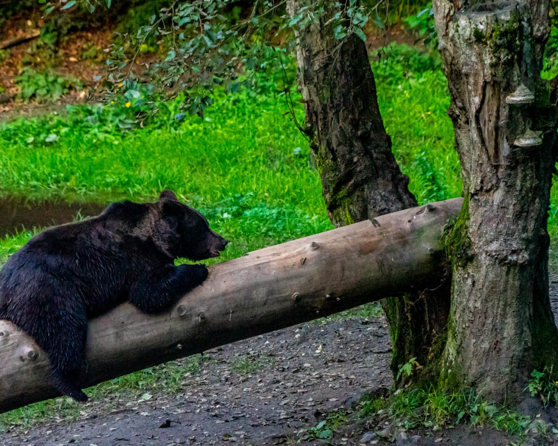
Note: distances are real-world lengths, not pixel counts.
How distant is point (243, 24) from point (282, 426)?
106 inches

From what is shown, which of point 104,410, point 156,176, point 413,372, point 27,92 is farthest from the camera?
point 27,92

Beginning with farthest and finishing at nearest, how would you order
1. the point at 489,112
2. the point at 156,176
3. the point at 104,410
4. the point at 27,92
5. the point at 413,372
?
the point at 27,92
the point at 156,176
the point at 104,410
the point at 413,372
the point at 489,112

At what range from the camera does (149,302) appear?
6.88m

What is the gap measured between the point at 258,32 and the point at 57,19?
68.1 ft

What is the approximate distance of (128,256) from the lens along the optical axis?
7.52 meters

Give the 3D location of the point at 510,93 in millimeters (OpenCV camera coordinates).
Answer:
(1090, -608, 6254)

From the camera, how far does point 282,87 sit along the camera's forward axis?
79.0 ft

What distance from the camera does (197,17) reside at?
23.6 feet

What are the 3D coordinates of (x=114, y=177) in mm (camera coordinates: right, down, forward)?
(-2371, -650, 19156)

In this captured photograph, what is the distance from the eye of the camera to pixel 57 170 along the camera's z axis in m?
19.9

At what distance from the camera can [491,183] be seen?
22.0 ft

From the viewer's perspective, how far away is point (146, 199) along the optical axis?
1784cm

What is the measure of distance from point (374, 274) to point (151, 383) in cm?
422

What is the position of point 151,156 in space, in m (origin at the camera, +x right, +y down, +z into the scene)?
(-1.95, -1.02, 20.36)

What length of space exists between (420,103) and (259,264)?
14.9 meters

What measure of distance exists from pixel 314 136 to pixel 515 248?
2.70 meters

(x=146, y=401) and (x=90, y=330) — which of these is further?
(x=146, y=401)

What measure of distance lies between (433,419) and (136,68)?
68.2ft

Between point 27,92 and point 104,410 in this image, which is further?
point 27,92

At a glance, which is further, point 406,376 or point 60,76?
point 60,76

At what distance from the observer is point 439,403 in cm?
734

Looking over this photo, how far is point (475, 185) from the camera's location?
6.86 m
